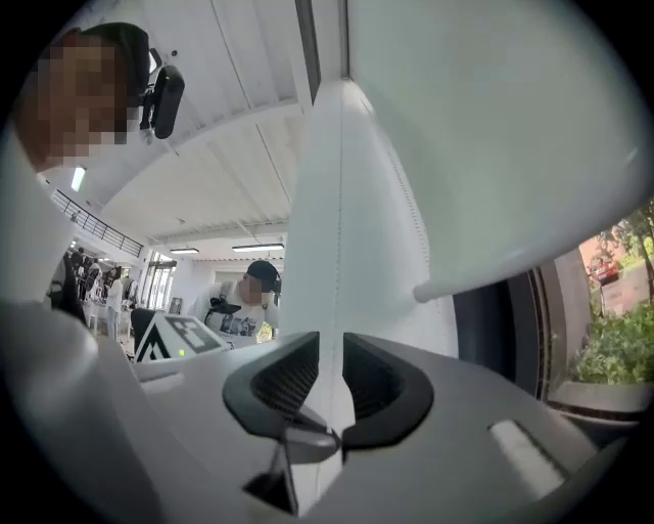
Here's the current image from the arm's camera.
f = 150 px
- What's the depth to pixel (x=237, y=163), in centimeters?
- Close to 159.4 cm.
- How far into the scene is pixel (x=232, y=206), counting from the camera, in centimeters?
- Estimated at 236.0 cm.
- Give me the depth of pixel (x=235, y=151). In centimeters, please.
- Depth: 143.8 cm.
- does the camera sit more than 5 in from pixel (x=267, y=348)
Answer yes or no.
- no
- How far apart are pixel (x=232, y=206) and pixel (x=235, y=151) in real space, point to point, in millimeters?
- Estimated: 1142 mm.
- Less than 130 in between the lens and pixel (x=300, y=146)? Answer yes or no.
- yes
